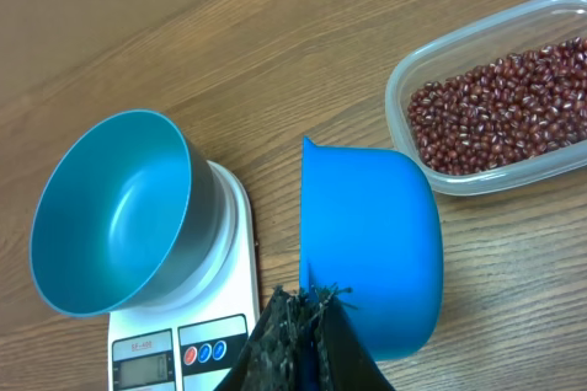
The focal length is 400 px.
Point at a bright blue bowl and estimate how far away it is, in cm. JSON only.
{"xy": [126, 217], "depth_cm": 38.4}
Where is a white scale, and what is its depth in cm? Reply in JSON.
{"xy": [177, 337], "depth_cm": 33.7}
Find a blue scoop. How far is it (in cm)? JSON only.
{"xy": [369, 214], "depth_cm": 9.8}
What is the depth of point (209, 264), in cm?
33.1
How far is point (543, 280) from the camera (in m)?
0.269
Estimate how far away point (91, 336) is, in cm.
39.8
